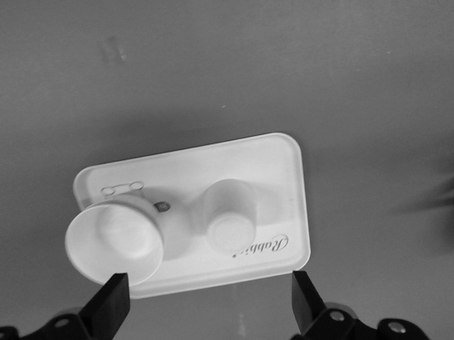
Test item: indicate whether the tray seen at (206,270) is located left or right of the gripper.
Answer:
left
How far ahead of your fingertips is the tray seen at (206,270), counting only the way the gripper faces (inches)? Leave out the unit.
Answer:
9.9
